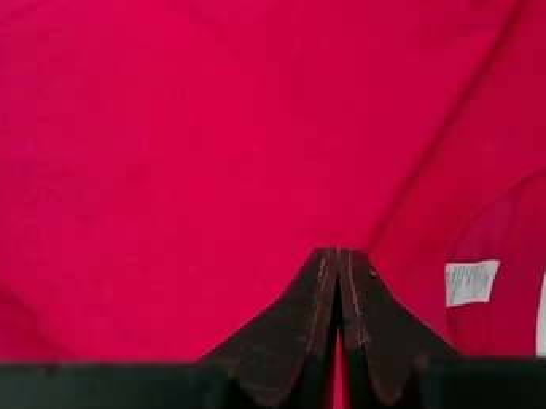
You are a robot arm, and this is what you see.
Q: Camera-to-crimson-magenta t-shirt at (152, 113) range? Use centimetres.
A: 36.0 cm
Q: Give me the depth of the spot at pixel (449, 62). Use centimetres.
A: 33.9 cm
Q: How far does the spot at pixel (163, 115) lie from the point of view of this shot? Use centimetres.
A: 35.9 cm
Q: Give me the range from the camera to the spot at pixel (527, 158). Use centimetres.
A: 33.3 cm
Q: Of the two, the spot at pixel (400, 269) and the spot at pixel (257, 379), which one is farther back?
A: the spot at pixel (400, 269)
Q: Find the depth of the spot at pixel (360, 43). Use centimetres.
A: 34.7 cm
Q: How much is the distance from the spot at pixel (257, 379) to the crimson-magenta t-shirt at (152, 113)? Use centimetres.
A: 30.1 cm
